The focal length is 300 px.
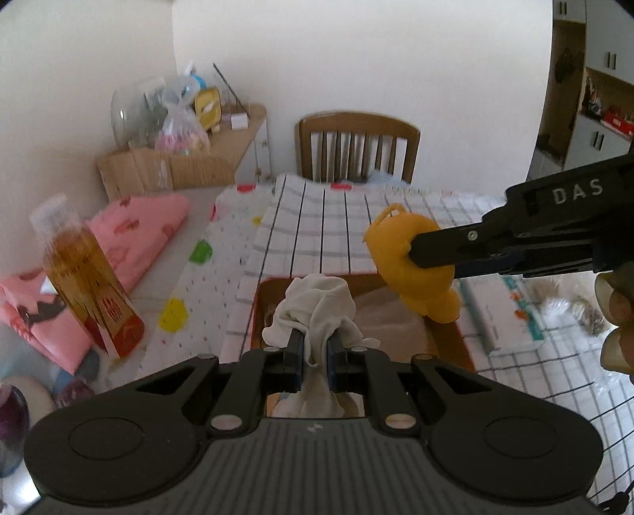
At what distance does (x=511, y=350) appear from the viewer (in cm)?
27.0

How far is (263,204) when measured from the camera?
0.520 meters

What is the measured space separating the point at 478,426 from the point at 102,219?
0.645 metres

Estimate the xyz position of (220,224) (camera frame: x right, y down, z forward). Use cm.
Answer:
(-15.5, -6.4, 47.1)

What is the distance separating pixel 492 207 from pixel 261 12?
1.009 m

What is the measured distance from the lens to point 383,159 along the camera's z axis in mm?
1094

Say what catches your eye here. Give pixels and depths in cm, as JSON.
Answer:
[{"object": "open red box", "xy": [461, 345], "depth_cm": 23.0}, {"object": "bunched white cloth", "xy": [315, 309], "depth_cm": 13.6}, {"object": "yellow soft toy", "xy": [412, 273], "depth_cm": 15.8}, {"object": "wooden chair", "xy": [358, 146], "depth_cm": 109.6}, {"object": "folded pink cloth", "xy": [135, 233], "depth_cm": 42.8}, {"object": "checked cloth", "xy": [317, 221], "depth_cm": 47.5}]

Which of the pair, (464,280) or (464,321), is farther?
(464,280)

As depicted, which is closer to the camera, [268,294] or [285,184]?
[268,294]

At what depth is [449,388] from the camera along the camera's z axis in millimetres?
70

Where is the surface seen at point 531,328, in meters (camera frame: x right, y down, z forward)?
(0.259, 0.077, 0.277)

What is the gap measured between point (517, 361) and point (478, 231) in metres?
0.248

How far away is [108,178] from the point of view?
0.558 metres

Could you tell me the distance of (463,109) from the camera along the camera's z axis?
1.015 m

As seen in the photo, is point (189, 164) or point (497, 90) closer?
point (189, 164)

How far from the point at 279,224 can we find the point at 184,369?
383 mm

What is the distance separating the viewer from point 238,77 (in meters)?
0.947

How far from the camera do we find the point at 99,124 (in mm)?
529
